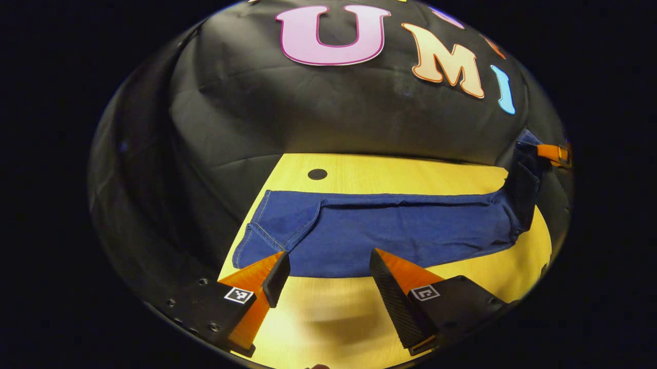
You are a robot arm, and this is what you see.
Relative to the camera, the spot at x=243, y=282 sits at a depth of 0.077 m.
